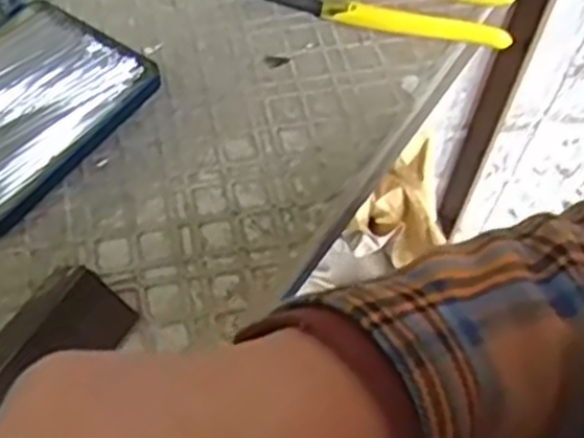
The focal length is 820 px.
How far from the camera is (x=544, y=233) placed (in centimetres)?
27.6

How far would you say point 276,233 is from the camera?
0.400m

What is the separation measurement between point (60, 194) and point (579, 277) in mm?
253

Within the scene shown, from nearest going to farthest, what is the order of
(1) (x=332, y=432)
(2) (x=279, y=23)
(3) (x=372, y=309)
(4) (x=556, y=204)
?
(1) (x=332, y=432) < (3) (x=372, y=309) < (2) (x=279, y=23) < (4) (x=556, y=204)

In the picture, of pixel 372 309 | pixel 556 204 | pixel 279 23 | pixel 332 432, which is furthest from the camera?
pixel 556 204

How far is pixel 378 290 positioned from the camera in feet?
0.798

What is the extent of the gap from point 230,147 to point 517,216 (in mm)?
747

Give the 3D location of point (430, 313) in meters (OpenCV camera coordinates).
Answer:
(0.038, 0.026, 0.231)

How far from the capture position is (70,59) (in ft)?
1.457

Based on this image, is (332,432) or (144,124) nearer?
(332,432)

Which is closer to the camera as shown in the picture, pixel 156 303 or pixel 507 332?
pixel 507 332

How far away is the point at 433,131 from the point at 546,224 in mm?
796

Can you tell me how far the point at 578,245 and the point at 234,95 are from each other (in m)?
0.226

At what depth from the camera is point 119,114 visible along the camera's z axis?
1.402 ft

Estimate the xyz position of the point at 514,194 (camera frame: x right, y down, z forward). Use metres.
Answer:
(0.285, -0.031, 1.068)

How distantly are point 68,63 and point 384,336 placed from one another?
0.954ft

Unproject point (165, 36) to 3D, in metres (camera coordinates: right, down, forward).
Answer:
(-0.073, -0.106, 0.468)

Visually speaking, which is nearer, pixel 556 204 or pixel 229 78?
pixel 229 78

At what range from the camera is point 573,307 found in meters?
0.252

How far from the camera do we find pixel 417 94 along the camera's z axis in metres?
0.453

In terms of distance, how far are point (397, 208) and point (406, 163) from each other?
0.076m

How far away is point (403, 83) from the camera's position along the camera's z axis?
1.497 feet

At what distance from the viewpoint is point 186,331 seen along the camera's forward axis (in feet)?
1.214
